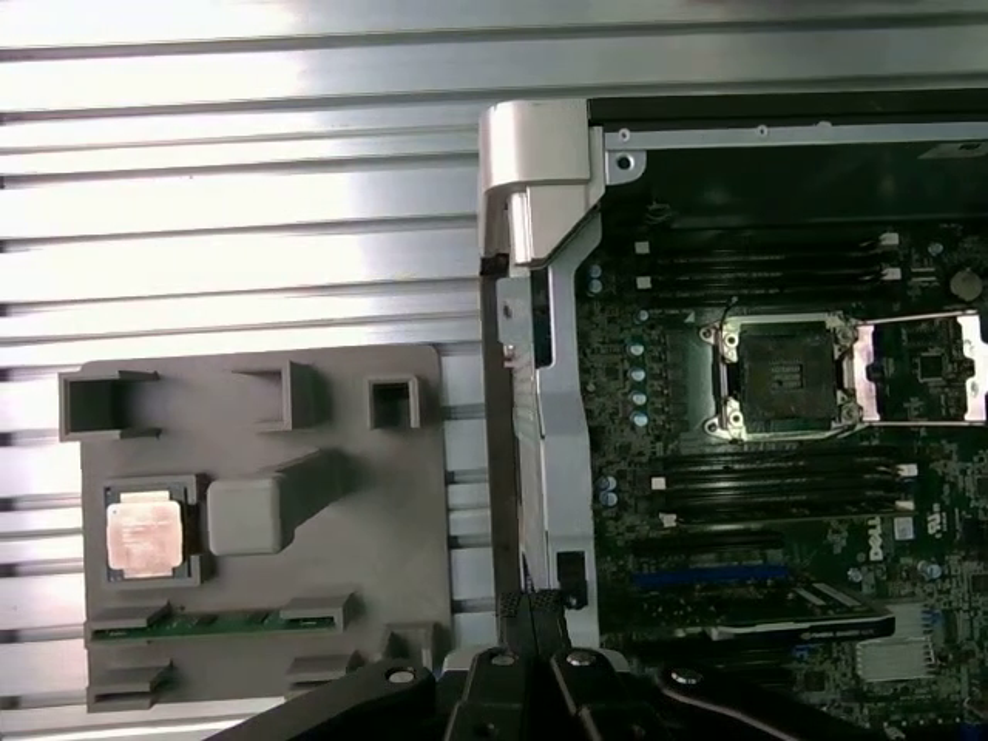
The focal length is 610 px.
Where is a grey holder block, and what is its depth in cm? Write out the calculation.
Position in the image: (255, 513)
Opposite edges: (266, 471), (287, 545)
Apparent size = √((287 - 266)² + (545 - 471)²) = 77 px
Actual size ≈ 3.1 cm
Depth = focal length × actual size / apparent size = 610 × 3.1 / 77 = 24.6 cm
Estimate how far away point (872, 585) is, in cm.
36.5
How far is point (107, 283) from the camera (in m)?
0.38
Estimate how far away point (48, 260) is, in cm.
37.6
